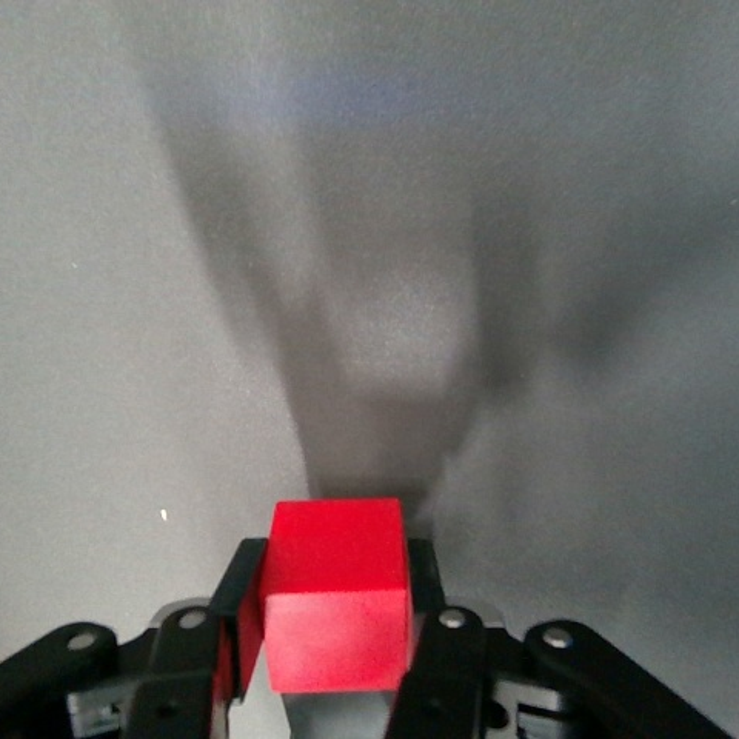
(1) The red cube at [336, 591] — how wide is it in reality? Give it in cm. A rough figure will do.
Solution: 3cm.
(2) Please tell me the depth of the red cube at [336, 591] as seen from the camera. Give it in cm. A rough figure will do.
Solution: 14cm.
